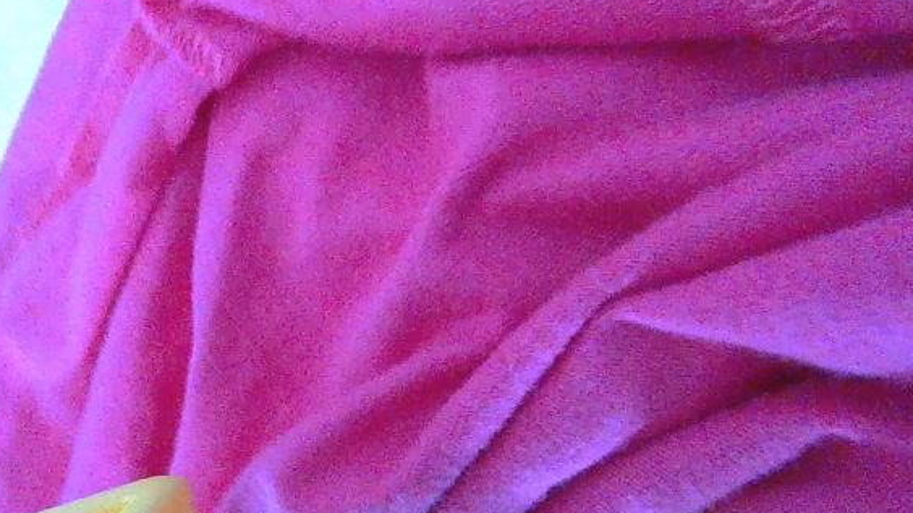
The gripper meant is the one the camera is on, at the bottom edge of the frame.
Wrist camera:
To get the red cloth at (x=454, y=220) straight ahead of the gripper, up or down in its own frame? up
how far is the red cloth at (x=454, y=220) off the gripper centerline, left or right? 0.8 centimeters to the right
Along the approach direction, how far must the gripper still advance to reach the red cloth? 1.7 centimeters
